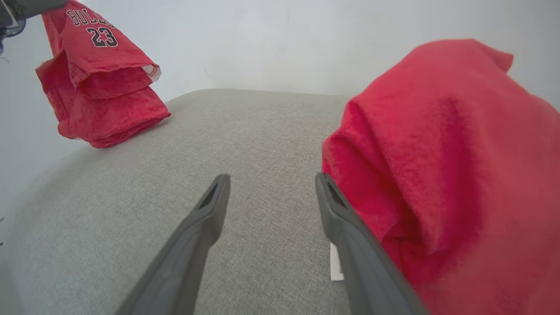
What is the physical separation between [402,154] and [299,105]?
280mm

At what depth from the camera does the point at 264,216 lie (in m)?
0.182

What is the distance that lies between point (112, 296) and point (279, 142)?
21.5 centimetres

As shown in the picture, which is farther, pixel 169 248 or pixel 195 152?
pixel 195 152

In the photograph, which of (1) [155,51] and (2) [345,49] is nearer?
(2) [345,49]

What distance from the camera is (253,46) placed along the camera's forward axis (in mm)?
549

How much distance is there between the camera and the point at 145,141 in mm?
341

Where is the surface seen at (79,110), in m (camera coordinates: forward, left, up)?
(0.320, 0.315, 0.099)

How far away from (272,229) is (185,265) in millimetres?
110

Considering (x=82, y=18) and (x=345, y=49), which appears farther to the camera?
(x=345, y=49)

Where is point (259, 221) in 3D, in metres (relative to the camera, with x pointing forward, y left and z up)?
(0.180, 0.018, -0.040)

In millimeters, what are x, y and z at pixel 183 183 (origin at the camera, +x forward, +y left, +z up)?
(236, 108, -10)

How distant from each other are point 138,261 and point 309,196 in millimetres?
160

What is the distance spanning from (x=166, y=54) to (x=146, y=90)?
18.37 inches

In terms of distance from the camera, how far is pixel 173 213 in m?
0.207

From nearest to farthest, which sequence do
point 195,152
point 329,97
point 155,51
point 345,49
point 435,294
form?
point 435,294 → point 195,152 → point 329,97 → point 345,49 → point 155,51

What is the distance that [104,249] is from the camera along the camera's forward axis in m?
0.201

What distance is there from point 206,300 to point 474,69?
200 millimetres

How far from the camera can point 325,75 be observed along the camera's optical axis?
1.645 ft

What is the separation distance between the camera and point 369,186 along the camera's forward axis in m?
0.106

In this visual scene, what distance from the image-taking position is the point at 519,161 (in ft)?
0.254

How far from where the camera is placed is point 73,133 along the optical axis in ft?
1.078

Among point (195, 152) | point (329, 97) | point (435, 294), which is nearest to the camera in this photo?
point (435, 294)
